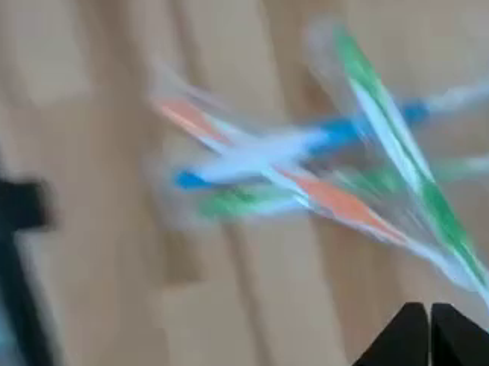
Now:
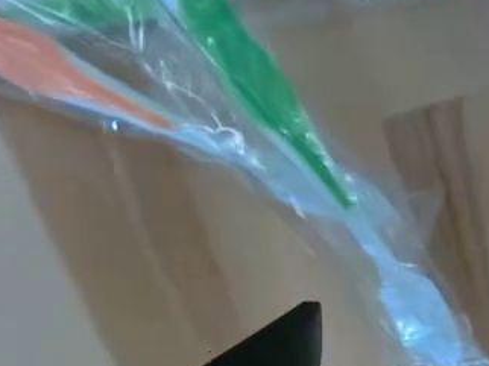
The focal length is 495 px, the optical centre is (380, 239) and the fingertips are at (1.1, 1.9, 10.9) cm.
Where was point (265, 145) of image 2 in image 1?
[447, 252]
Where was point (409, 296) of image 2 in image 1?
out of view
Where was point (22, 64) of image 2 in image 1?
[341, 208]
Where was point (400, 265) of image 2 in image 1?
out of view
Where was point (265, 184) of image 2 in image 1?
[444, 272]
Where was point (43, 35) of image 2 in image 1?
[352, 197]
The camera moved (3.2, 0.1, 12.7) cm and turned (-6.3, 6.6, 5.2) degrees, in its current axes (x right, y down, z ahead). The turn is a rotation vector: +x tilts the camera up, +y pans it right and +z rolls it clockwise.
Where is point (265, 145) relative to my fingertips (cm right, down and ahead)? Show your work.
Match in image 1: (447, 252)
Lens distortion: small
Without the rotation = (447, 252) rotated by (6.3, -6.6, -5.2) degrees = (388, 194)
Disparity in x = 388 - 265 = 123 px
Pixels from centre = 388 - 380 = 8 px
Depth = (focal length · move right - pixels from centre · move ahead) / disparity = (495 · 3.2 - 8 · 12.7) / 123 = (1584 - 101.6) / 123 = 1482.4 / 123 = 12.1 cm
Right of the camera = (x - centre x) · depth / focal length = (265 - 380) · 12.1 / 495 = -2.8 cm
Down from the camera = (y - centre y) · depth / focal length = (145 - 239) · 12.1 / 495 = -2.3 cm
From the fingertips = (right, down, depth) - fingertips = (-2.8, -2.3, 12.1) - (1.1, 1.9, 10.9) = (-3.9, -4.2, 1.2) cm
Between the fingers? no
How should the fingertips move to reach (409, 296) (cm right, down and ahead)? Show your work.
Match in image 1: out of view, so can't triangulate
Estimated depth ≈ 14.4 cm
Right of the camera = (x - centre x) · depth / focal length = (409 - 380) · 14.4 / 495 = 0.8 cm
Down from the camera = (y - centre y) · depth / focal length = (296 - 239) · 14.4 / 495 = 1.7 cm
From the fingertips = (right, down, depth) - fingertips = (0.8, 1.7, 14.4) - (1.1, 1.9, 10.9) = (-0.3, -0.2, 3.5) cm
Between the fingers? no
